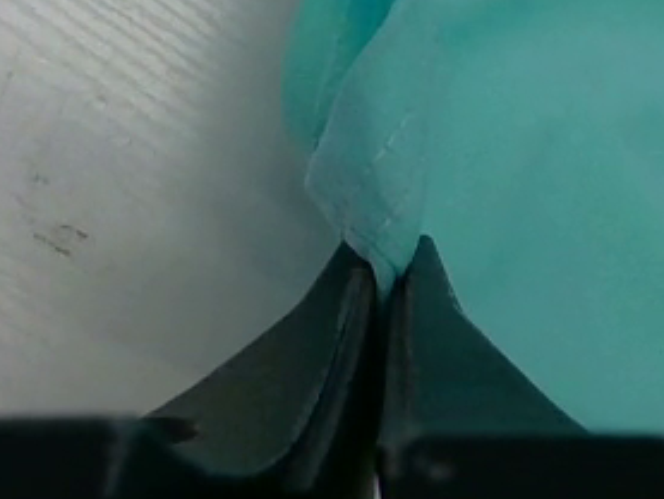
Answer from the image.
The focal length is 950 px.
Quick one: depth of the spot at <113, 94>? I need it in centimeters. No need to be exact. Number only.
19

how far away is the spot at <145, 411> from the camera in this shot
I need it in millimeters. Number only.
201

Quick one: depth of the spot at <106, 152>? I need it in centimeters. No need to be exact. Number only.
19

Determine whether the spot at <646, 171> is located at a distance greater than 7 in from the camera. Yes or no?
Yes.

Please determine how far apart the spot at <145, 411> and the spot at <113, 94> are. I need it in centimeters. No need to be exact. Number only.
6

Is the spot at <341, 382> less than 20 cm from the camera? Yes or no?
Yes.

